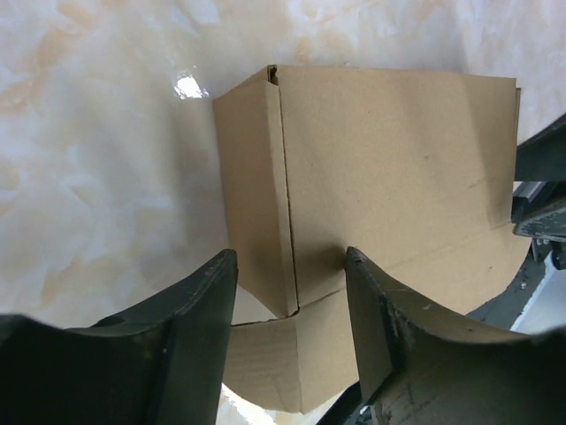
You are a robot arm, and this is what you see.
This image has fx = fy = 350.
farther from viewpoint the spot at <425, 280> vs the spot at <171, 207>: the spot at <425, 280>
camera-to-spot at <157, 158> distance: 15 cm
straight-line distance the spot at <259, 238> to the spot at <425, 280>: 10 cm
